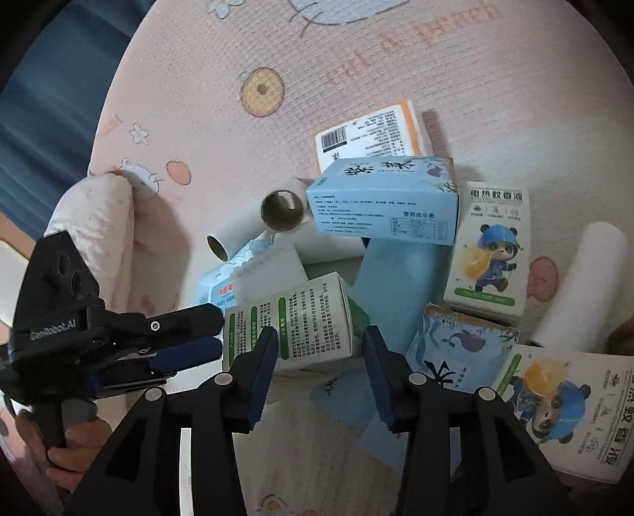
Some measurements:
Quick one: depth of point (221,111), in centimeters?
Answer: 28.2
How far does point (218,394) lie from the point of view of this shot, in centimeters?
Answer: 7.0
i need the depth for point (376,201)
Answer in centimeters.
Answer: 14.5
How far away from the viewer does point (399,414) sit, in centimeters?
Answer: 6.6
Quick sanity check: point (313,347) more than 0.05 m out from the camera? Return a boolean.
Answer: True
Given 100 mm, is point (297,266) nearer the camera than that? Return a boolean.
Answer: False
